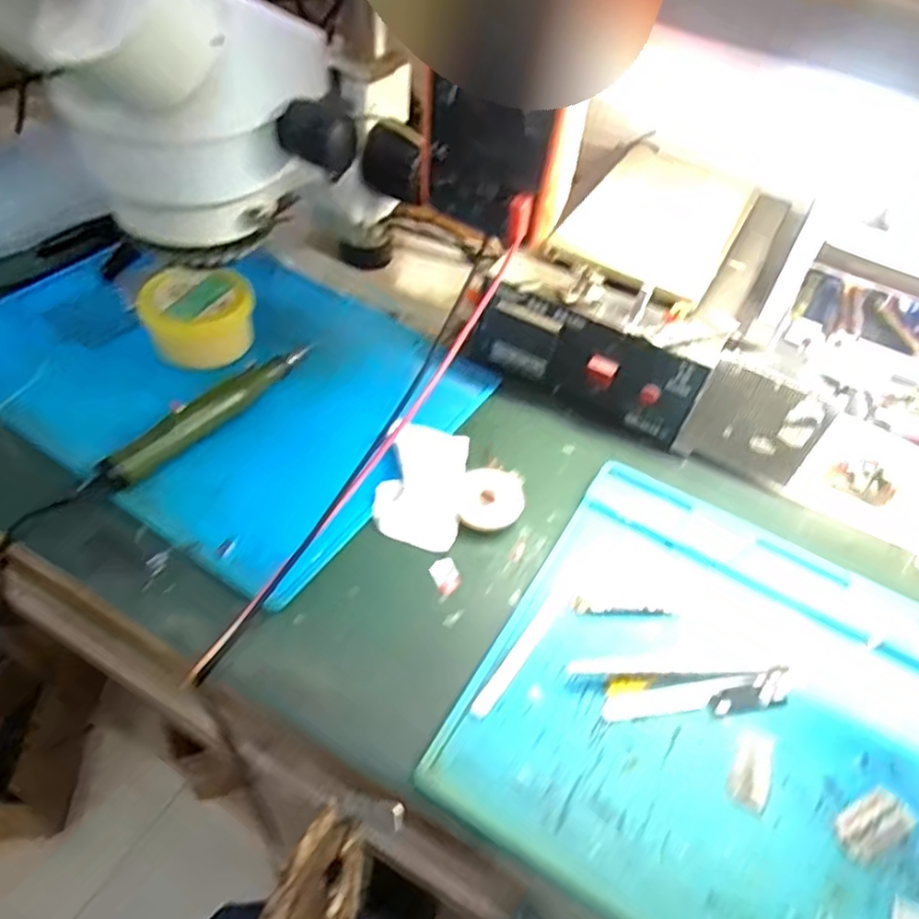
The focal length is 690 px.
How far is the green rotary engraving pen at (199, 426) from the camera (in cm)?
46.1
